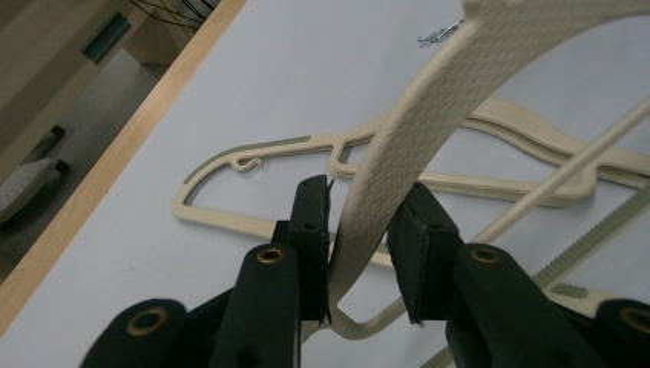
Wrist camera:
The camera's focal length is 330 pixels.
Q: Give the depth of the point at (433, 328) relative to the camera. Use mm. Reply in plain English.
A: The point at (433, 328) has a depth from the camera of 173mm.
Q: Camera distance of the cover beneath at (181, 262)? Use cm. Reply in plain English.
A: Along the camera's viewing axis, the cover beneath at (181, 262) is 25.4cm out.
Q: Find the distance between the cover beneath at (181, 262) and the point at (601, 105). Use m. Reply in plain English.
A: In the real scene, the cover beneath at (181, 262) and the point at (601, 105) are separated by 0.302m, point to point.
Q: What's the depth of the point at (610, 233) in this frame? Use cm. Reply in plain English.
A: The point at (610, 233) is at a depth of 16.1cm.
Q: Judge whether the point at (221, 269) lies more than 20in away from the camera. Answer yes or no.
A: no
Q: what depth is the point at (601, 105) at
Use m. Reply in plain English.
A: The point at (601, 105) lies at roughly 0.199m from the camera.
